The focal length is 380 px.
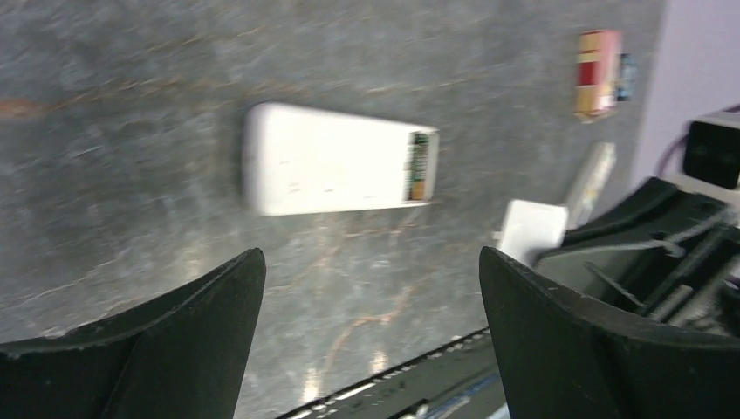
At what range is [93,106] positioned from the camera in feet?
0.467

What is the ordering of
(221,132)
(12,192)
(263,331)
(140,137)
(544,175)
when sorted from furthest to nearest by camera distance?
1. (544,175)
2. (263,331)
3. (221,132)
4. (140,137)
5. (12,192)

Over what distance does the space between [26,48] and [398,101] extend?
18.2 centimetres

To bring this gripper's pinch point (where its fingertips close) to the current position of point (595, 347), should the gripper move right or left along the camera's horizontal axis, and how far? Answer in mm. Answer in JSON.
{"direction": "right", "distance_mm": 44}

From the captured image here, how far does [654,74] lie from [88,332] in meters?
0.847

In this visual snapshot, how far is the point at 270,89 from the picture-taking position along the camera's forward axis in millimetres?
189

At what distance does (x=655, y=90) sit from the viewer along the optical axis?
2.218 feet

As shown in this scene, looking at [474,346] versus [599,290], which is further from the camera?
[474,346]

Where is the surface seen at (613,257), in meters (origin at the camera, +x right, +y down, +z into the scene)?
(0.146, 0.029, 0.229)

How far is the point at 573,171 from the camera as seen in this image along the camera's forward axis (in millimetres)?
479

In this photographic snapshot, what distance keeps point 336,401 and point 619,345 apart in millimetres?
234

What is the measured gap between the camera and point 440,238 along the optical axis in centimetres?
30.9

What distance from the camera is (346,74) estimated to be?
0.716 feet

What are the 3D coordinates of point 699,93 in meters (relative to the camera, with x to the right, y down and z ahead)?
(0.552, -0.199, 0.637)

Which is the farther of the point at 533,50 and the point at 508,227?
the point at 533,50

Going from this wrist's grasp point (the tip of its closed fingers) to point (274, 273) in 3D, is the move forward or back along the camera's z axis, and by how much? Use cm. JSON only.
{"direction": "forward", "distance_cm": 6.0}

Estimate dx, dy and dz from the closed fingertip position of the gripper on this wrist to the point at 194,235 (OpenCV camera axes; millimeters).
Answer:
(-83, -7, 27)

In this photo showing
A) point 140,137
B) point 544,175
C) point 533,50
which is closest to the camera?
point 140,137

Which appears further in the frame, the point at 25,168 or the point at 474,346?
the point at 474,346

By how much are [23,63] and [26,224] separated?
56 mm

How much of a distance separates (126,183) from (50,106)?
0.036 m

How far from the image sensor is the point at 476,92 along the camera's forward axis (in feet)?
1.008

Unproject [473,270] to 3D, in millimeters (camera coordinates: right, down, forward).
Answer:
(91, 56, 353)

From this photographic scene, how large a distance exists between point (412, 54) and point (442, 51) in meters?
0.033

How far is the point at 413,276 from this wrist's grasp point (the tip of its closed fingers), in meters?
0.151

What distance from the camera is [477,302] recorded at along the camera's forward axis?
0.370 meters

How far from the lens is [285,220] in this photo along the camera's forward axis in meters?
0.208
